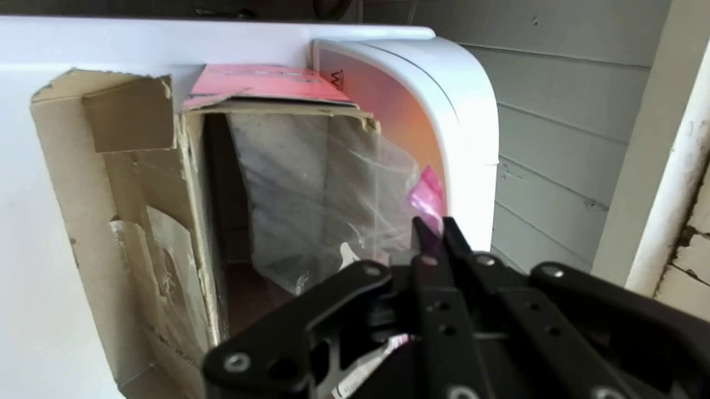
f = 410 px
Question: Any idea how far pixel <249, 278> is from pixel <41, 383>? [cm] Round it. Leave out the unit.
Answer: 27

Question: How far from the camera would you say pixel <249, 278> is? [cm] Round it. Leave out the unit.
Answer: 44

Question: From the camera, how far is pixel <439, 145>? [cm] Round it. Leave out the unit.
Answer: 33

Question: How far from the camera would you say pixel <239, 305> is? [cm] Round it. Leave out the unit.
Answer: 40

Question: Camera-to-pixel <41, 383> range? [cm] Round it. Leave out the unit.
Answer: 46

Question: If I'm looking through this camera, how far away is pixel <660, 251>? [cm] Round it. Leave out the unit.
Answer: 42

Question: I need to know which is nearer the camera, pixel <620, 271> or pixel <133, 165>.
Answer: pixel <133, 165>

